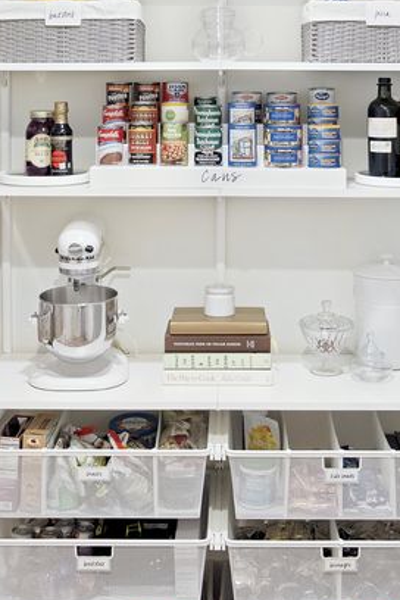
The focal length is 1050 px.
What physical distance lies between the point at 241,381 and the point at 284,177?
1.64 feet

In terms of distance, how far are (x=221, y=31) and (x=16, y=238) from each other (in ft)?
2.61

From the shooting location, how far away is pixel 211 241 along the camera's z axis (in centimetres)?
282

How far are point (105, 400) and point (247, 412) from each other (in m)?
0.40

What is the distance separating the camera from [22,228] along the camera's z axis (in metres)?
2.84

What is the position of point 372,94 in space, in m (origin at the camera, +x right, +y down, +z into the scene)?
(0.45, -0.54, 2.73)

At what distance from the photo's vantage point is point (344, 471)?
7.96ft

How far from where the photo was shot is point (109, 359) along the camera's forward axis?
262 cm

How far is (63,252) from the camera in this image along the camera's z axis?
2.57 meters

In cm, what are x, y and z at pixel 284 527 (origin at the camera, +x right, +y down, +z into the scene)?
(20, 55, 258)

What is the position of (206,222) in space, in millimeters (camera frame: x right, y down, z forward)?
(18, -207, 2811)

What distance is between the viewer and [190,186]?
255 centimetres

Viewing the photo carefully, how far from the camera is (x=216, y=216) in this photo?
2.80 metres

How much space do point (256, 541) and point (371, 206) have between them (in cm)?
93

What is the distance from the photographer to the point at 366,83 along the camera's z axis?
2723 millimetres

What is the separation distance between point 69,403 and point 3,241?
1.98 ft

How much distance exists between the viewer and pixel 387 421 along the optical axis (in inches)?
113

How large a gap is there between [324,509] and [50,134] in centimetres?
112
